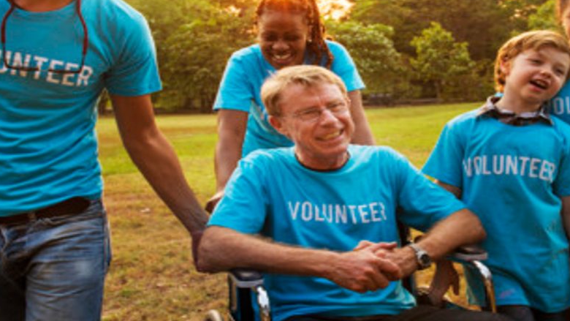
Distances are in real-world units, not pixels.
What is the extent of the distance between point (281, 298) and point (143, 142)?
82cm

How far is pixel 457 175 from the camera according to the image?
2.89 metres

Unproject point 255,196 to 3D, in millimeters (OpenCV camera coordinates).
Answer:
(-101, 127, 2712)

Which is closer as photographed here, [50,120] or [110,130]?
[50,120]

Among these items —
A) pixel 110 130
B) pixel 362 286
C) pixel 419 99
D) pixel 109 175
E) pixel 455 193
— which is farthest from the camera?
pixel 419 99

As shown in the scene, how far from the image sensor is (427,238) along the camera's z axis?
2.60 metres

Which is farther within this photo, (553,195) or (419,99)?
(419,99)

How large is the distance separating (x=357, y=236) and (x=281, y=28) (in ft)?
3.81

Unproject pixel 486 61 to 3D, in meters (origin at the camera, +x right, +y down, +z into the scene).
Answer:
(12.62, -6.19, 45.61)

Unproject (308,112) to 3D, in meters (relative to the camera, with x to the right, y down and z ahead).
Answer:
(0.09, -0.17, 2.72)

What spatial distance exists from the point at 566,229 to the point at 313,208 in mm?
1006

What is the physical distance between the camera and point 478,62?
1876 inches

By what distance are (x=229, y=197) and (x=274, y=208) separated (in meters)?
0.17

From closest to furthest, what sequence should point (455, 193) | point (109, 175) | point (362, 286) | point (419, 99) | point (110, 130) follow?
1. point (362, 286)
2. point (455, 193)
3. point (109, 175)
4. point (110, 130)
5. point (419, 99)

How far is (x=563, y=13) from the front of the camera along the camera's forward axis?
3.05 metres

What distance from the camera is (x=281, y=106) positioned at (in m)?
2.79

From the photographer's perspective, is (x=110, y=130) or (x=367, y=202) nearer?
(x=367, y=202)

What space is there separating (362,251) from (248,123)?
136cm

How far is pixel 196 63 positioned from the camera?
156ft

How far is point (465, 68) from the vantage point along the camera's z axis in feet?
142

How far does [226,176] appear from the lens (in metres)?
3.48

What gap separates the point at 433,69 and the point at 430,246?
42149 millimetres

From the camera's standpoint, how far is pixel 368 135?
11.1 ft
